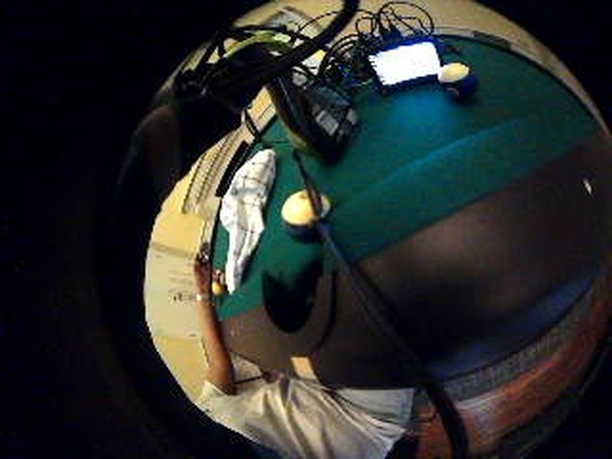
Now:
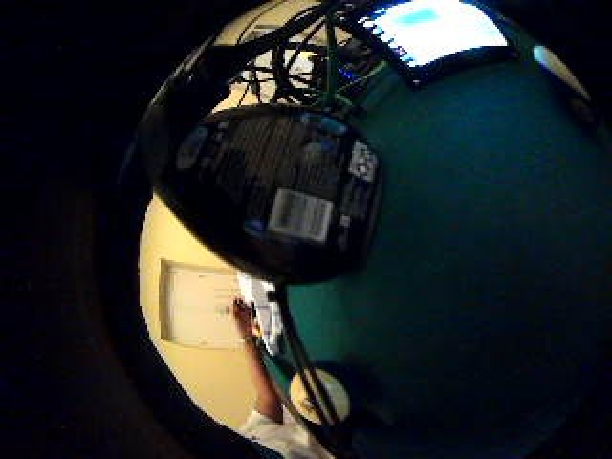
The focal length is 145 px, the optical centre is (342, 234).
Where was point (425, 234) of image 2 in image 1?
[376, 135]
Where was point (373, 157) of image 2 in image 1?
[356, 115]
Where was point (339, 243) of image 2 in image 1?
[337, 139]
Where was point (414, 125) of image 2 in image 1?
[377, 107]
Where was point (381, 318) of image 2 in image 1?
[357, 168]
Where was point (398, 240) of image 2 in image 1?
[365, 140]
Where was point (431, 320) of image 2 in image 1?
[381, 159]
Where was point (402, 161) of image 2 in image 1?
[369, 118]
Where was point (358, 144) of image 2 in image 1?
[351, 108]
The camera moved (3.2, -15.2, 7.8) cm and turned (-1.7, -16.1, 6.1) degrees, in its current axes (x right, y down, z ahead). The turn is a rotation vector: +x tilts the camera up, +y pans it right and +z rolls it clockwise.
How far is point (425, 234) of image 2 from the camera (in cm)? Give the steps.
Same point in image 1: (376, 135)
Lens distortion: too large to triangulate
Depth ~ 7.6 cm
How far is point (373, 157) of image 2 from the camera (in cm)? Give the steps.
Same point in image 1: (356, 115)
Lens distortion: too large to triangulate
Depth ~ 10.5 cm
